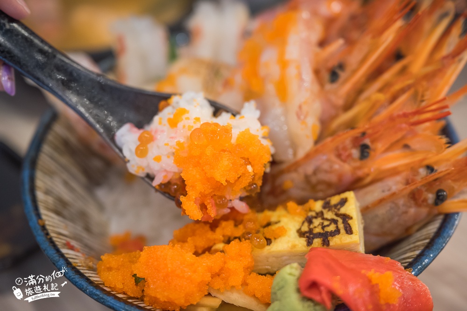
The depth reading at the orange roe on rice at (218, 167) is 13.3 cm.
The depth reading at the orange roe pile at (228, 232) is 14.4 cm.
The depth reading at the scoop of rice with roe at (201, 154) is 13.6 cm.
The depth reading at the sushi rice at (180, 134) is 14.3 cm.
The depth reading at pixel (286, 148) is 16.8 cm.
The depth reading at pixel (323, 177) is 16.2 cm.
